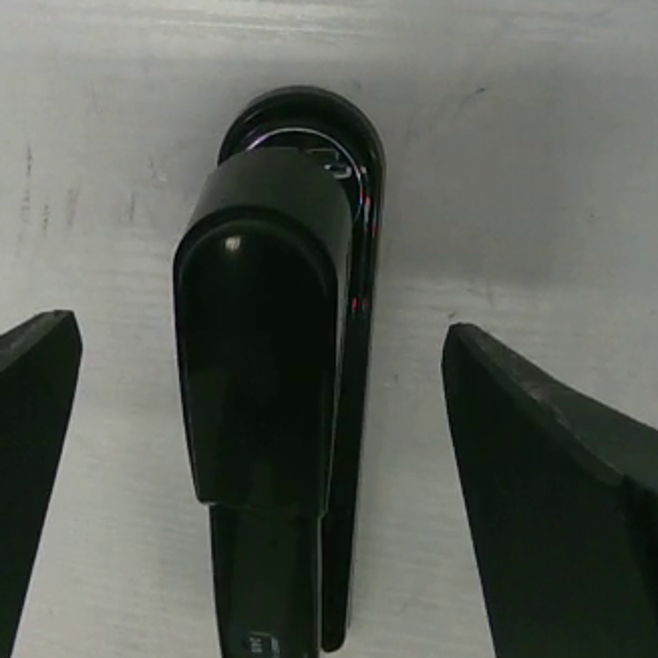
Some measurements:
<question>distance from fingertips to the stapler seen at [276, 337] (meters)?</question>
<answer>0.022 m</answer>
